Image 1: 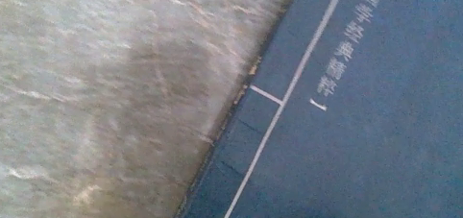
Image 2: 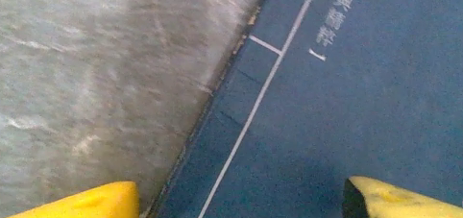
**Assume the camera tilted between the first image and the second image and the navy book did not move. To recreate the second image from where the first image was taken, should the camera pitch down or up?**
Down.

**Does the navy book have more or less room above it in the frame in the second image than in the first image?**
Less.

